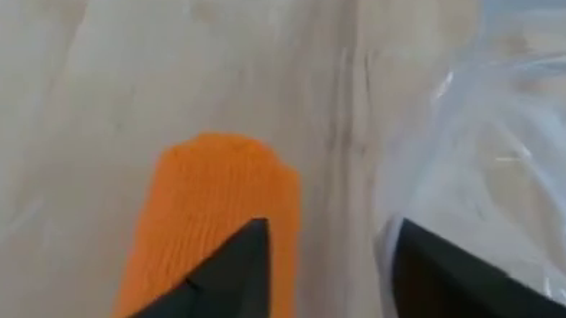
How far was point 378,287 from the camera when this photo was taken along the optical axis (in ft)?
0.60

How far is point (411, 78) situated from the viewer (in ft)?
0.78

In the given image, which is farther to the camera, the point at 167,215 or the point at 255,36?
the point at 255,36

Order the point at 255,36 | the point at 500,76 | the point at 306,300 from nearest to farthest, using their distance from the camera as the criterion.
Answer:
the point at 306,300
the point at 255,36
the point at 500,76

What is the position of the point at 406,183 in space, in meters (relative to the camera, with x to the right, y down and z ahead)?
(0.055, 0.011, 0.208)

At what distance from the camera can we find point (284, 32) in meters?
0.23

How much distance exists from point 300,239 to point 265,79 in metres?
0.07

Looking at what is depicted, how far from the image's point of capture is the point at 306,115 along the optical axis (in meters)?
0.21

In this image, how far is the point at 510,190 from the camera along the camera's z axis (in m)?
0.22

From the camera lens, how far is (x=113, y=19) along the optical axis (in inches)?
8.12

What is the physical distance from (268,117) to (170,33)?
0.06 metres

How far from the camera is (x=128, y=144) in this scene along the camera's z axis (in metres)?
0.18

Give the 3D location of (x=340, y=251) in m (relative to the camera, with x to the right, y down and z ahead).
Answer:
(0.023, 0.037, 0.186)

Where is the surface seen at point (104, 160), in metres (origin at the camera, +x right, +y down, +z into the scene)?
(-0.068, 0.001, 0.177)

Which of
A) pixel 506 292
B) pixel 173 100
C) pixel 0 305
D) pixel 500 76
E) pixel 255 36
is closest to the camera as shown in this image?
pixel 506 292

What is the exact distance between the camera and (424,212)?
8.02 inches

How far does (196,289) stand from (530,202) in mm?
201

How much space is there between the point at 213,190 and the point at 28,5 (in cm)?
12.2

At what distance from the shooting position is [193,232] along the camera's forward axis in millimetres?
146

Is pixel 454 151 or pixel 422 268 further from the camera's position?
pixel 454 151

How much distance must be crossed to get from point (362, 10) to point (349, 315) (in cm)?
15.8

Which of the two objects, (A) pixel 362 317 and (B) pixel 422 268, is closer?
(B) pixel 422 268

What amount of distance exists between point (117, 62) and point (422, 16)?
0.17m
